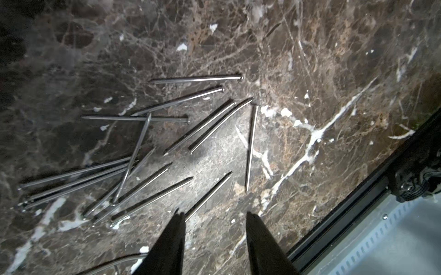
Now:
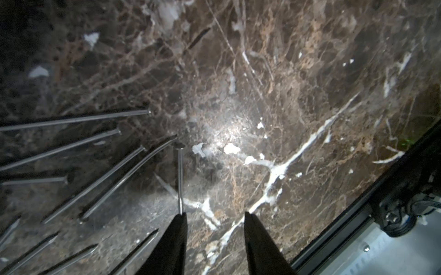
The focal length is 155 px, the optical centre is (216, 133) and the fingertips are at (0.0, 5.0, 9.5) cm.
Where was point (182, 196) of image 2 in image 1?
[252, 146]
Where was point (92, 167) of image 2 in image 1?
[199, 115]
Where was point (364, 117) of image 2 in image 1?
[381, 96]
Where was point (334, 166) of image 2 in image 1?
[358, 137]
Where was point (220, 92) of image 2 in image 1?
[282, 68]
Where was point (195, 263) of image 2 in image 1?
[253, 206]
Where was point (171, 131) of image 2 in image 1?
[249, 94]
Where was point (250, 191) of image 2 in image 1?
[296, 149]
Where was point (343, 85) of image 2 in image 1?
[366, 69]
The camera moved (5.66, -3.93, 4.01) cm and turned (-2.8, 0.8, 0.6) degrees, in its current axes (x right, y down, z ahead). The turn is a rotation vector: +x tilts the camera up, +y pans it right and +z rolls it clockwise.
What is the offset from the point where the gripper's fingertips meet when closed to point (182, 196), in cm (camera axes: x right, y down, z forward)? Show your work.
In image 1: (252, 146)
Lens distortion: small
With the camera's turn undone = (252, 146) rotated by (2.8, -0.8, -0.6) degrees = (250, 138)
Disparity in x = 250 - 182 = 68 px
Pixels from centre = 250 - 216 = 34 px
Depth = (focal length * move right - pixels from centre * move ahead) / disparity = (155 * 5.66 - 34 * 4.01) / 68 = (877.3 - 136.34) / 68 = 740.96 / 68 = 10.9 cm
Right of the camera ≈ -2.4 cm
Down from the camera ≈ 4.1 cm
Offset = (right, down, depth) - fingertips = (-2.4, 4.1, 10.9) - (0.0, 5.0, 9.5) = (-2.4, -0.9, 1.4) cm
If I closed now, would that point be between the fingertips? no
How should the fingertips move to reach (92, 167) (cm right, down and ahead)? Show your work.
In image 1: (199, 115)
Lens distortion: small
With the camera's turn undone = (199, 115) rotated by (2.8, -0.8, -0.6) degrees = (196, 107)
Disparity in x = 196 - 92 = 104 px
Pixels from centre = 196 - 216 = -20 px
Depth = (focal length * move right - pixels from centre * move ahead) / disparity = (155 * 5.66 - (-20) * 4.01) / 104 = (877.3 - (-80.2)) / 104 = 957.5 / 104 = 9.2 cm
Right of the camera = (x - centre x) * depth / focal length = (92 - 216) * 9.2 / 155 = -7.4 cm
Down from the camera = (y - centre y) * depth / focal length = (167 - 133) * 9.2 / 155 = 2.0 cm
Offset = (right, down, depth) - fingertips = (-7.4, 2.0, 9.2) - (0.0, 5.0, 9.5) = (-7.4, -3.0, -0.3) cm
If I closed now, would that point be between the fingertips? no
